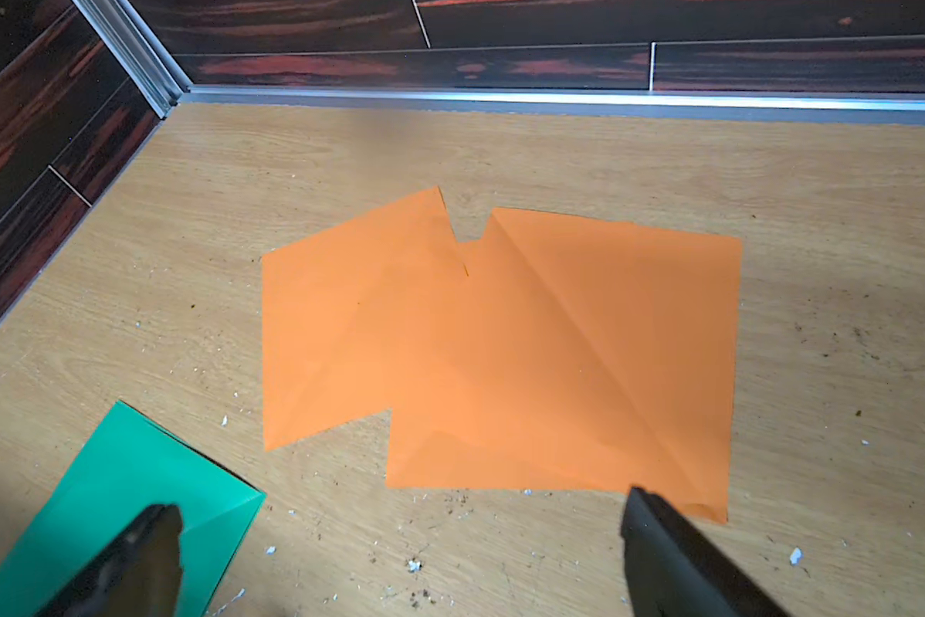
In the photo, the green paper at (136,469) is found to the left of the gripper.
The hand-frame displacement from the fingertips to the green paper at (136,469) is 21.3 cm to the left, 26.8 cm down and 23.8 cm forward.
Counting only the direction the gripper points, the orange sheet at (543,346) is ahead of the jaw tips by 24.3 cm.
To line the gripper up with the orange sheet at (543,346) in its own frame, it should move 11.0 cm to the right and 15.2 cm down.
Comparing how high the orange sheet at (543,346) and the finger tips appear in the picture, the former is higher.
